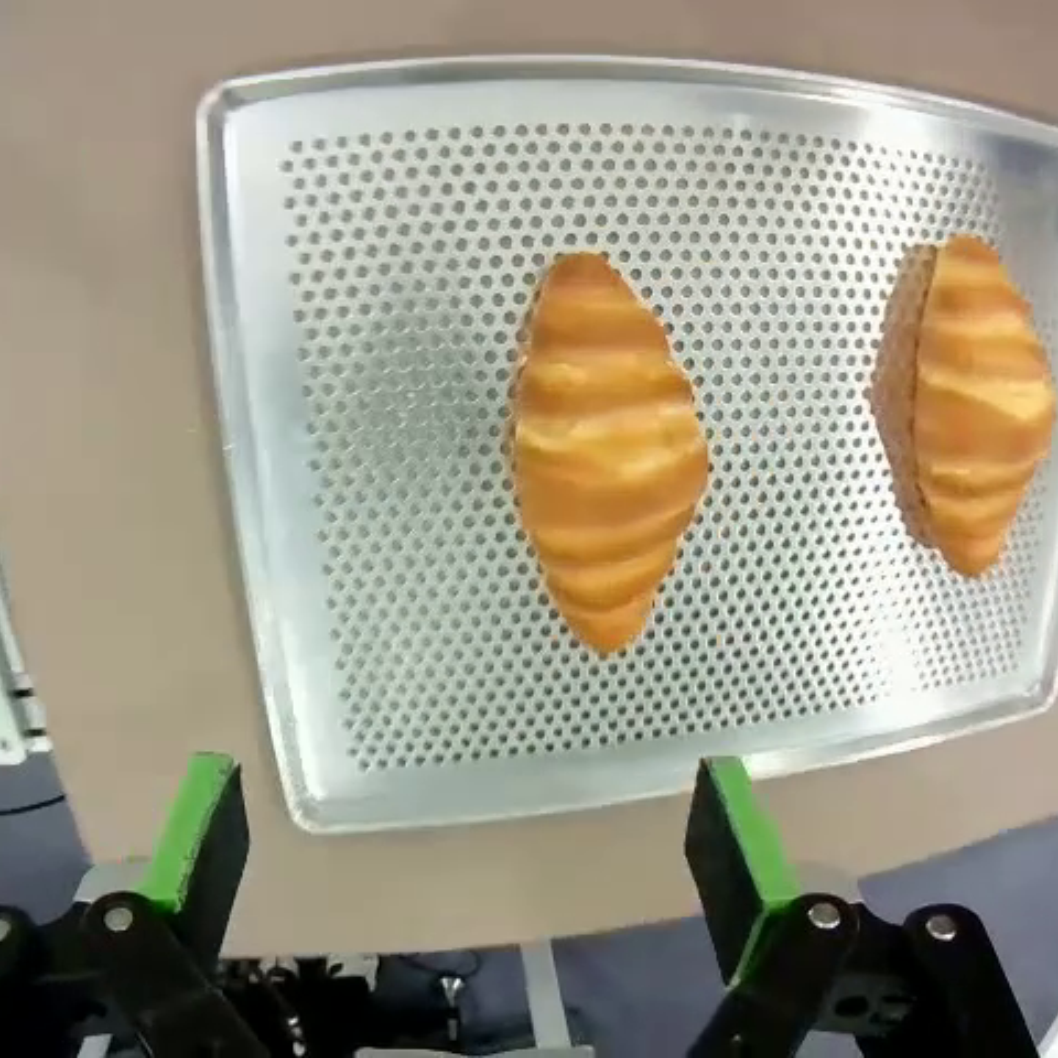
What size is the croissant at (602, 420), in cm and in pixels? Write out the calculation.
True span ≈ 14.2 cm
Endpoints: (575, 253), (638, 634)
Span in the image = √((638 − 575)² + (634 − 253)²) = 386 px
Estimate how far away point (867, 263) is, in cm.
29.0
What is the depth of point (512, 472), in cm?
30.5
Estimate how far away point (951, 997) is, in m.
0.071
